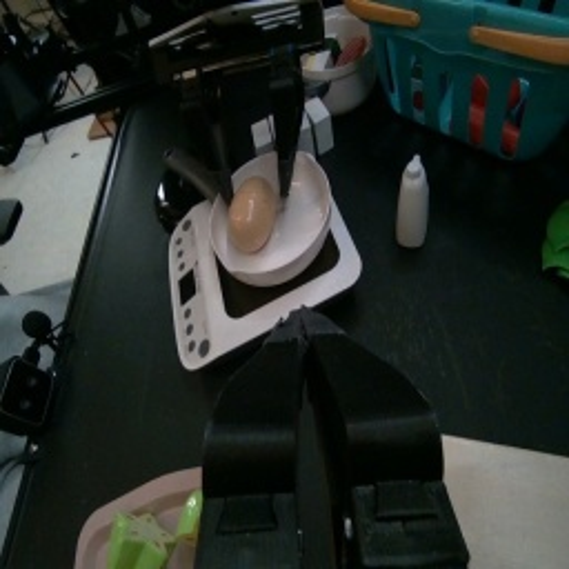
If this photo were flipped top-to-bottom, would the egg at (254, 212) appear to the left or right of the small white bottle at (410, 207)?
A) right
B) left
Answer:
B
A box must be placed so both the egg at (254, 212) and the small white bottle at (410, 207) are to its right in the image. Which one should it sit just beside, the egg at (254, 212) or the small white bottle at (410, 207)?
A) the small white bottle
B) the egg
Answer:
B
